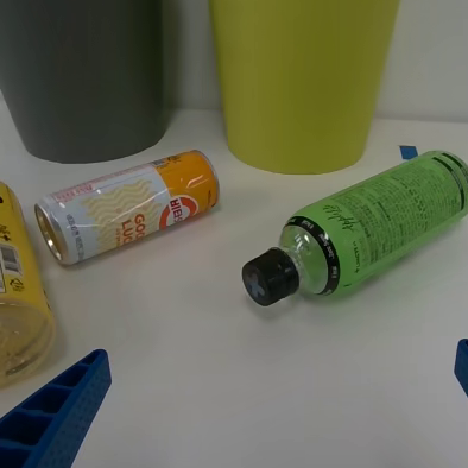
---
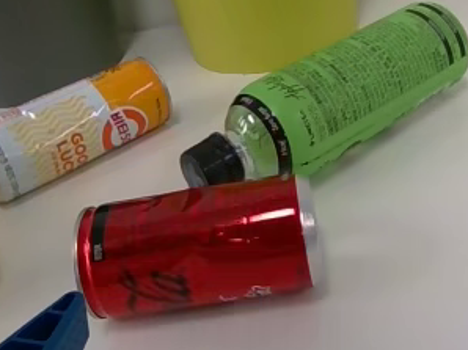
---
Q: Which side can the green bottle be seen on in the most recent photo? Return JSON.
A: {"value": "right"}
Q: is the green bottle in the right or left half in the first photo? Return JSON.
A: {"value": "right"}
